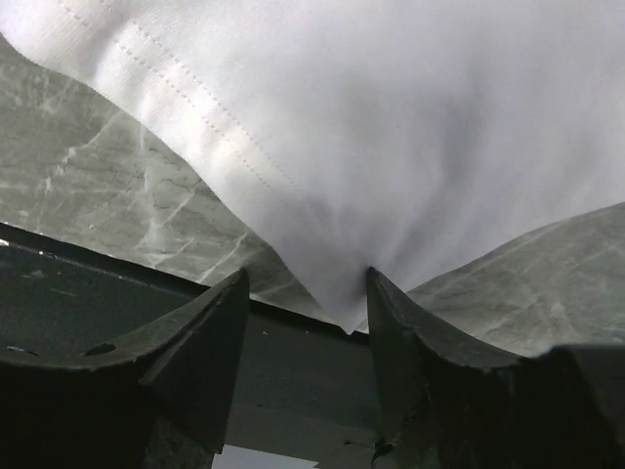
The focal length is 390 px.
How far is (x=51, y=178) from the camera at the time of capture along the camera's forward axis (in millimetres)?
123

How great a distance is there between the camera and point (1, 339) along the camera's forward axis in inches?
6.56

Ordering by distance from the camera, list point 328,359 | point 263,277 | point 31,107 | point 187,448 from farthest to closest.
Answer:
point 328,359
point 263,277
point 31,107
point 187,448

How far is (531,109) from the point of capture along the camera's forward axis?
4.29 inches

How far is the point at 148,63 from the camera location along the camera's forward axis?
0.102 m

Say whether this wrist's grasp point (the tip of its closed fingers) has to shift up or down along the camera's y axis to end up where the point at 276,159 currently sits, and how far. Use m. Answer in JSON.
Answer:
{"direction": "up", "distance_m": 0.041}

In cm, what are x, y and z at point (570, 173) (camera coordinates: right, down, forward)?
(8.0, -1.9, 12.2)

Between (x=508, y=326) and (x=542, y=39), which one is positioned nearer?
(x=542, y=39)

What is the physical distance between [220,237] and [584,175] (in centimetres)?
12.3

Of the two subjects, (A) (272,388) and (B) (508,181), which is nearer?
(B) (508,181)

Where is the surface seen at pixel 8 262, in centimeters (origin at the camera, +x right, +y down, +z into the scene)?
(-11.8, 1.1, 14.3)

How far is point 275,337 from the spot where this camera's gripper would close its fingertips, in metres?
0.037

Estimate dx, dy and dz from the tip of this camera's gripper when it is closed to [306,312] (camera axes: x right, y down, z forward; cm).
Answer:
(-0.1, 1.5, 1.3)

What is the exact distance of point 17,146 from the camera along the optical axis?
11.7cm

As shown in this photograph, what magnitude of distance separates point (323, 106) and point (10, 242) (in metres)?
0.125

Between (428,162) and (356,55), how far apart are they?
39 mm

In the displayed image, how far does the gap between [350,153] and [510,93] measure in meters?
0.048

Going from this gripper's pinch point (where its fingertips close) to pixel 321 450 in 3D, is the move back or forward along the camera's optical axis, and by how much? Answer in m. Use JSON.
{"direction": "forward", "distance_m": 0.087}

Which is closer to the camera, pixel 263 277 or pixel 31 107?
pixel 31 107

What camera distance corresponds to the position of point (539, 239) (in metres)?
0.138

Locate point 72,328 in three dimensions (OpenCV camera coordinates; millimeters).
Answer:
(-107, 42, 164)

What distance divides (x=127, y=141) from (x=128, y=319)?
0.083 metres

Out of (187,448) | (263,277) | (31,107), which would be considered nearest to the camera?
(187,448)

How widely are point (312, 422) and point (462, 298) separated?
0.116 meters

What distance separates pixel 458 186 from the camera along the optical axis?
0.124m

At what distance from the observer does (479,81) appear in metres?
0.104

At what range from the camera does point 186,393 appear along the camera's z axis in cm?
8.1
